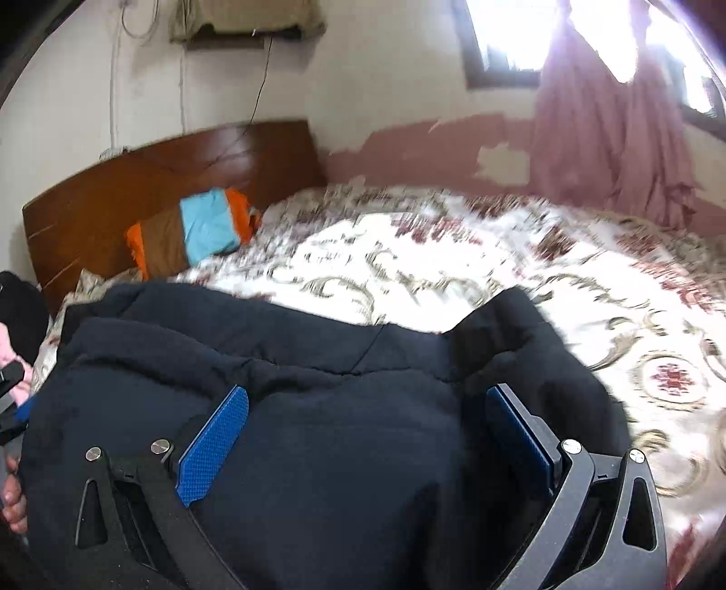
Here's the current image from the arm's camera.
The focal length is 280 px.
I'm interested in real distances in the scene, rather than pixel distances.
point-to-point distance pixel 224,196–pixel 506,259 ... 964 mm
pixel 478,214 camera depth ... 648 mm
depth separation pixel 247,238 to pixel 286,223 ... 148 mm
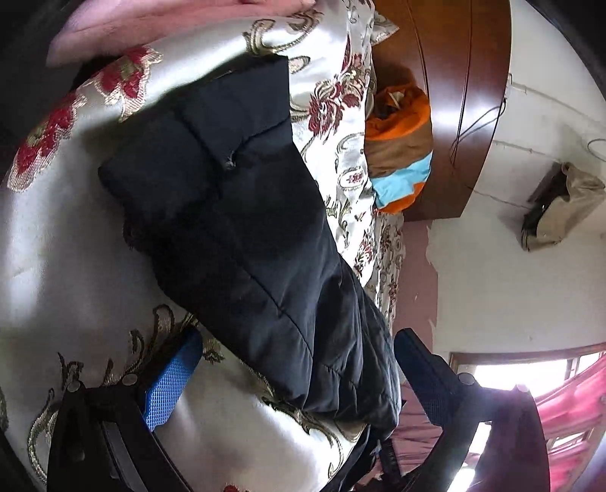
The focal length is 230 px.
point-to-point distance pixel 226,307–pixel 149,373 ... 38 mm
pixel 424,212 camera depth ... 1218 mm
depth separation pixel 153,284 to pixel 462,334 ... 1036 mm
